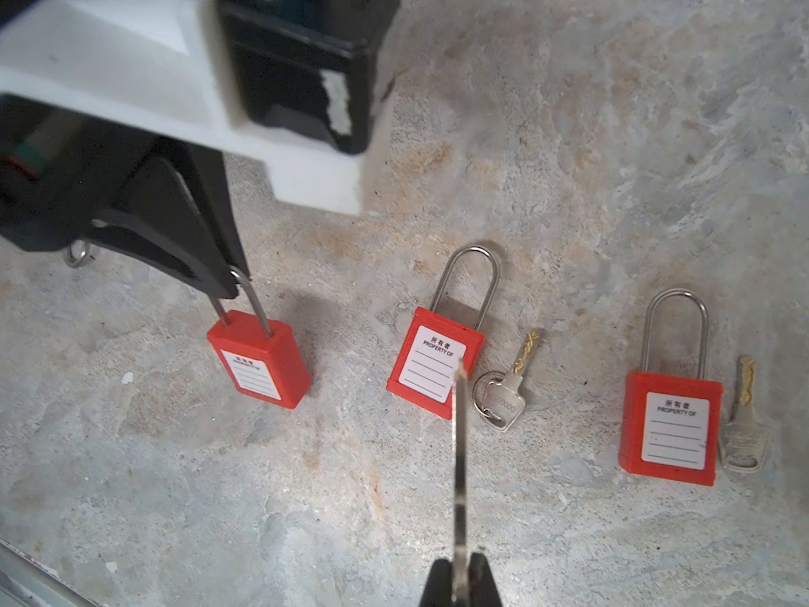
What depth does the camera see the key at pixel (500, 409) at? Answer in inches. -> 9.0 inches.
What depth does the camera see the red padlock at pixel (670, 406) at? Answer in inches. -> 7.8 inches.
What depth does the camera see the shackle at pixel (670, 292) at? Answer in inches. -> 8.2 inches.
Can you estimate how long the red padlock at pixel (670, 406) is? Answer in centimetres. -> 9.1 centimetres.
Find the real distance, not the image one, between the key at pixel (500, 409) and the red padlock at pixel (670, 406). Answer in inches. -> 3.3 inches.
